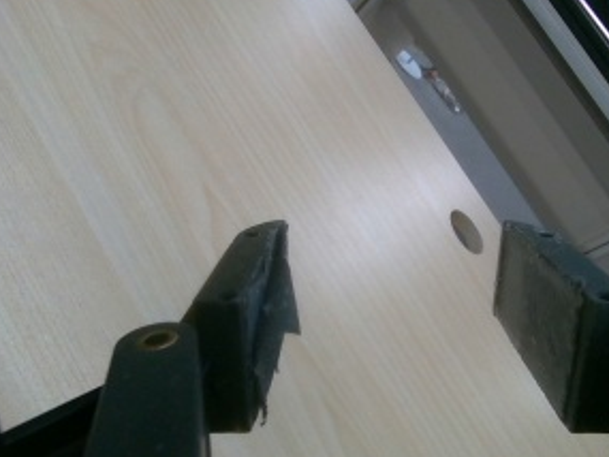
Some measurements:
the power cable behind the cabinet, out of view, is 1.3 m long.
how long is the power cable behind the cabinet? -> the power cable is 1.3 m long.
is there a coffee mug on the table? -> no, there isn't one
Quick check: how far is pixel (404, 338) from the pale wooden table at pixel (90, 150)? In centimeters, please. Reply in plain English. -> Straight-line distance, pixel (404, 338) to the pale wooden table at pixel (90, 150): 22.1 cm.
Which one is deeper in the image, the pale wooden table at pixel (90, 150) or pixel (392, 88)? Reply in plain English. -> Out of pixel (392, 88) and the pale wooden table at pixel (90, 150), the one further from the camera is pixel (392, 88).
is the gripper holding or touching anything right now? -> no, there's nothing between the gripper's fingers.
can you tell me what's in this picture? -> a dark two-fingered gripper with worn pads is open above a pale wood-grain tabletop with a round hole near its edge, with a grey area beyond it.
